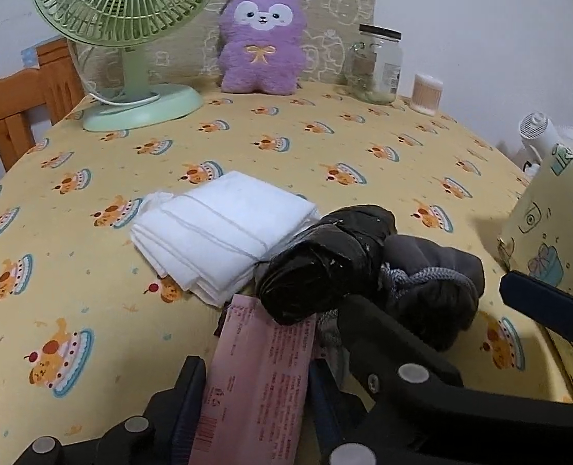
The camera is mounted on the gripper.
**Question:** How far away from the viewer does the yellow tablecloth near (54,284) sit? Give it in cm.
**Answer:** 14.4 cm.

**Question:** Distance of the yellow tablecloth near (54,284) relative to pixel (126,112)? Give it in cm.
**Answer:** 27.1 cm.

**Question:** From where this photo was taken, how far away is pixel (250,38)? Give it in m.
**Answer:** 0.423 m.

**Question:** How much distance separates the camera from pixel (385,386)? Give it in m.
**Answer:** 0.063 m.

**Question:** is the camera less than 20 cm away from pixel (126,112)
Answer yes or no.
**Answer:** No.

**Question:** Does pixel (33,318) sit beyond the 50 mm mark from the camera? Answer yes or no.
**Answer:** Yes.

